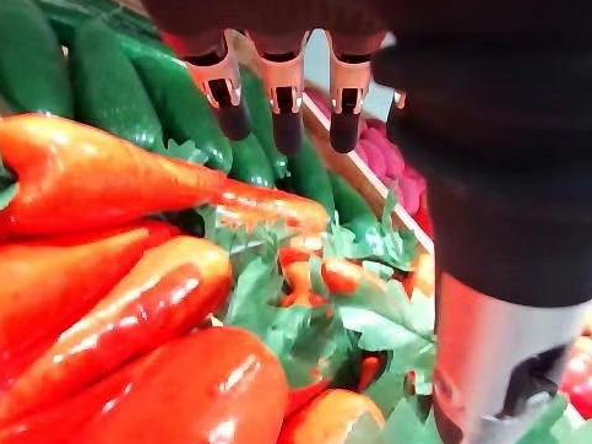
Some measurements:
Measured from the camera, the spot at pixel (346, 176) is 16.5 in away.
Comparing how far the spot at pixel (208, 141) and the spot at pixel (164, 371) are from the camera, the farther is the spot at pixel (208, 141).
Measured from the camera, the spot at pixel (447, 313) is 3.2 in away.
The depth of the spot at pixel (383, 423) exceeds that of the spot at pixel (151, 426) by 1.3 in.
The 3D distance between the spot at pixel (81, 421) and the spot at pixel (346, 176) comes to 13.9 in.
In camera coordinates, the spot at pixel (81, 421) has a depth of 3.9 in.
The spot at pixel (447, 313) and the spot at pixel (164, 371) are 3.1 in apart.
